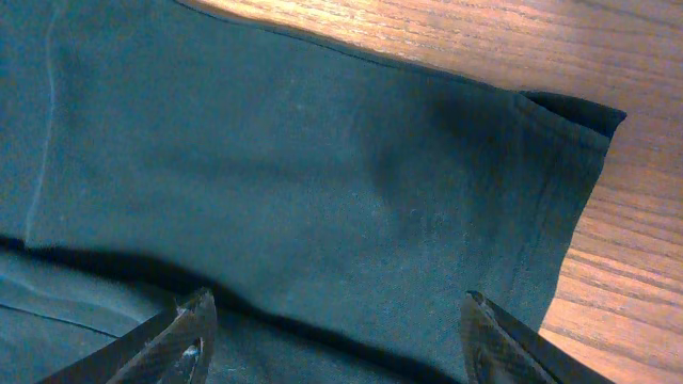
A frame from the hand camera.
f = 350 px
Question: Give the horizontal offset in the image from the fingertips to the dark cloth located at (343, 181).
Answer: Roughly 0.002 meters right for the dark cloth located at (343, 181).

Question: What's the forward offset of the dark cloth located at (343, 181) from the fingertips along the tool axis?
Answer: 0.094 meters more.

